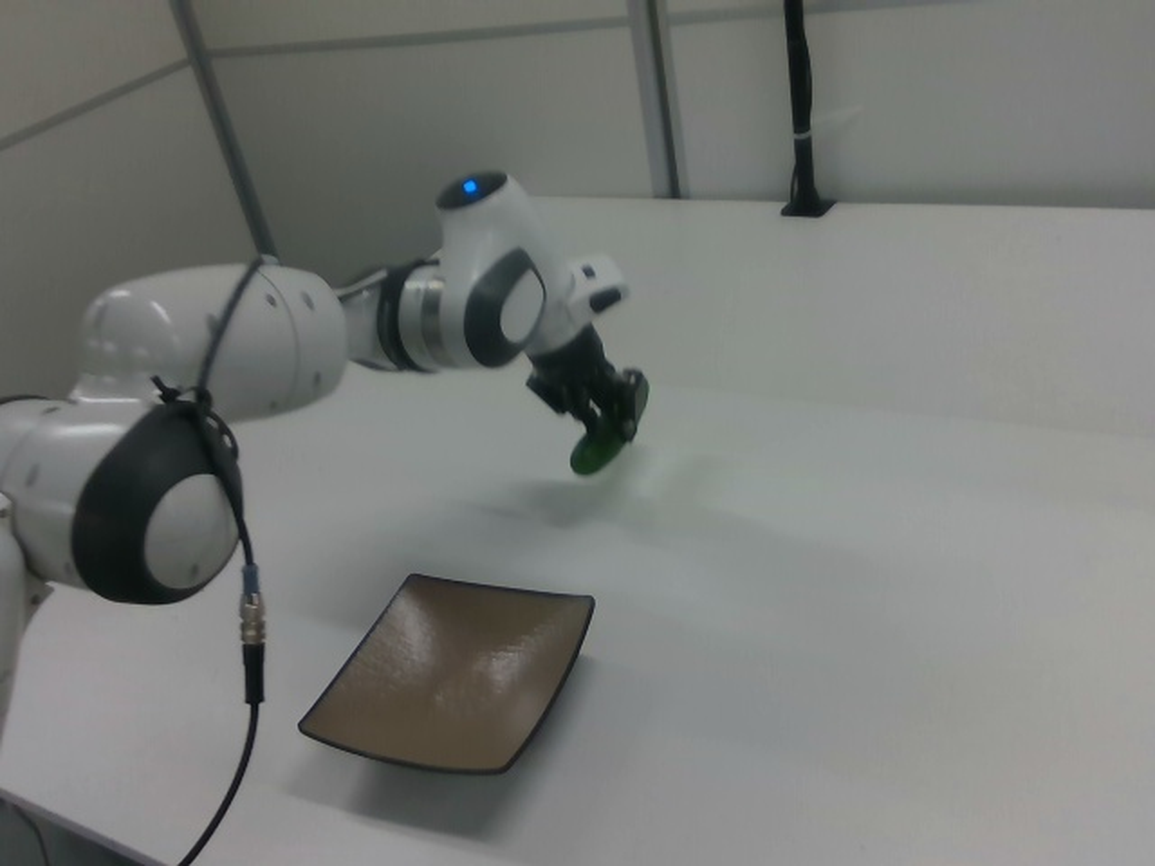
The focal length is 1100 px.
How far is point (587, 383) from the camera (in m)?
1.134
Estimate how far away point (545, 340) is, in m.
1.054
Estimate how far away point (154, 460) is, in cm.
61.3
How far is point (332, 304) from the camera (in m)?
0.776
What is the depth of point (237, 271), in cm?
73.5
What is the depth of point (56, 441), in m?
0.632
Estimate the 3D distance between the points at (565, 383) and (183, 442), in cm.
52.5
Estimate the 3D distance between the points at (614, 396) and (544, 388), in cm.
7.9
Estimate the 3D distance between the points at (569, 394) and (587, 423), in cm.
6.6
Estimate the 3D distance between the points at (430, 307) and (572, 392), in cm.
25.2
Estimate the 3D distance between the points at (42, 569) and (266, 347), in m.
0.190
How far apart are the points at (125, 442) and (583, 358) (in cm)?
54.4
